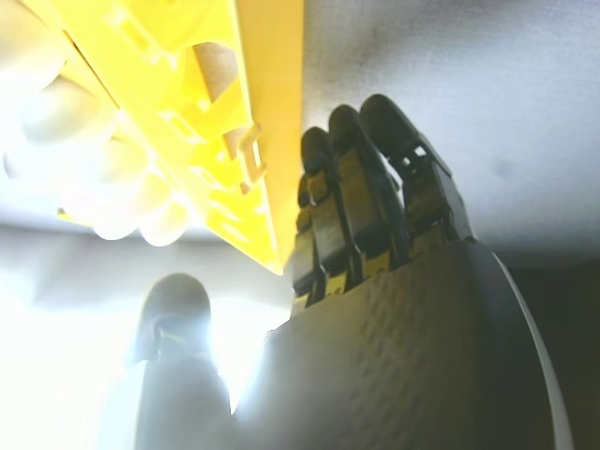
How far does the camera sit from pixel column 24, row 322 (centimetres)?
40.1 centimetres.

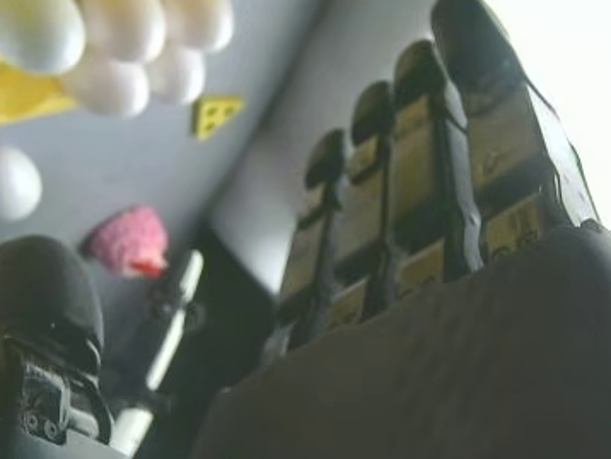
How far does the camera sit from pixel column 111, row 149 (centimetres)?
40.5 centimetres.

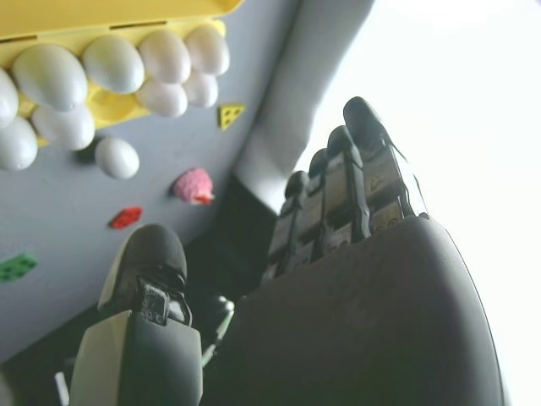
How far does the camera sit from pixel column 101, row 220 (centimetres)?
40.1 centimetres.

